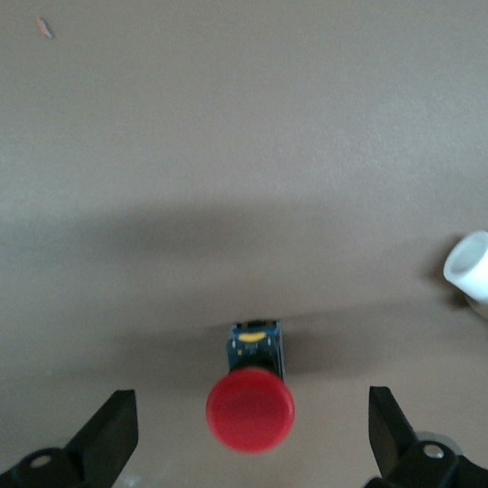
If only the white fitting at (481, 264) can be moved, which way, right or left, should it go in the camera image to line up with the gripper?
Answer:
left
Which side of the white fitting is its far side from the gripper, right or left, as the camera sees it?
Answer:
right
